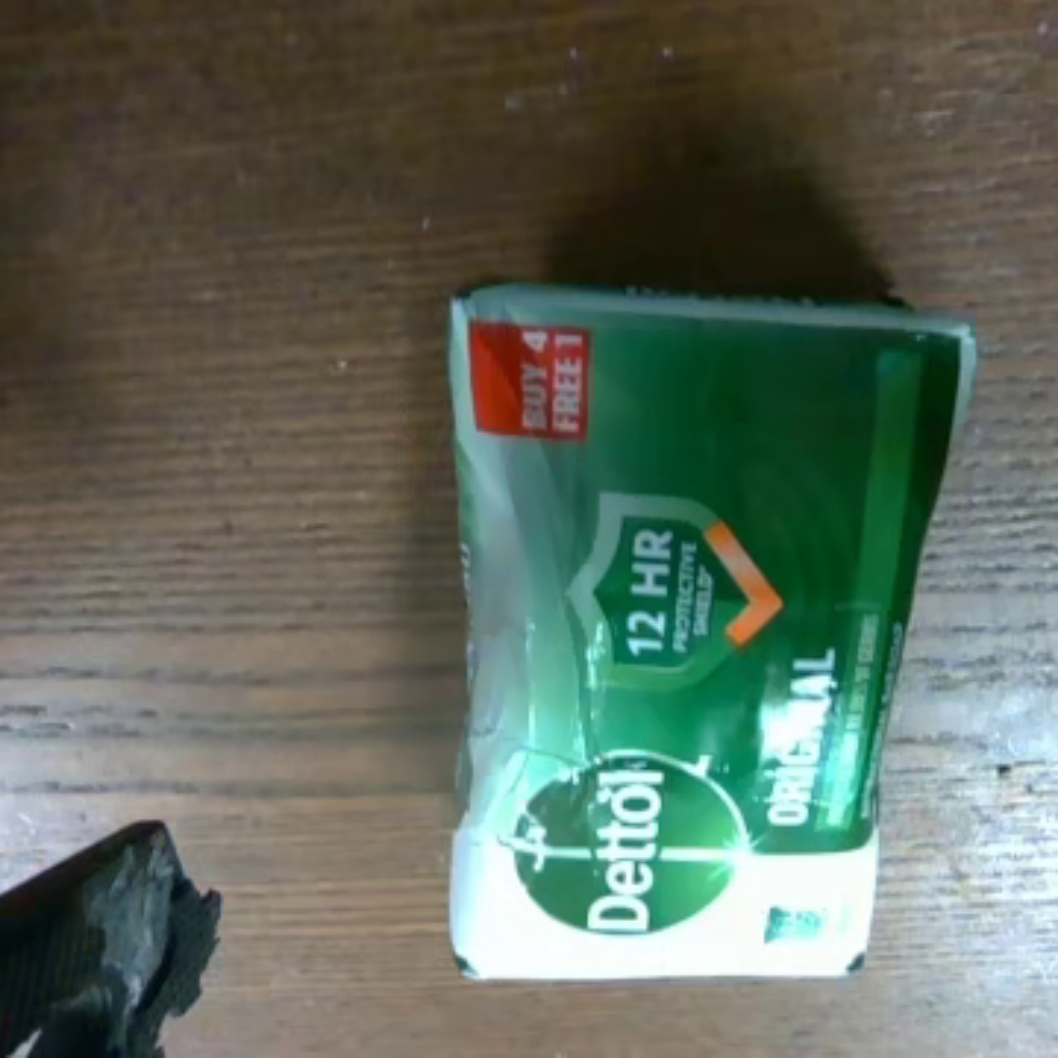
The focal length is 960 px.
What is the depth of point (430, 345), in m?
0.125
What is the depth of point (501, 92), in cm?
11.5
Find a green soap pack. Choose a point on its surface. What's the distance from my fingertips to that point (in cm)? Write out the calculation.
Where the fingertips would meet: at (635, 876), depth ≈ 9.5 cm
Green soap pack: at (700, 439), depth ≈ 9.8 cm
Forward = object depth − fingertip depth = 9.8 − 9.5 = 0.3 cm
Right of the fingertips ≈ 0.7 cm
Down from the fingertips ≈ -4.4 cm
Straight-line distance = √(forward² + right² + down²) = √(0.3² + 0.7² + (-4.4)²) = 4.5 cm
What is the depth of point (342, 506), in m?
0.134
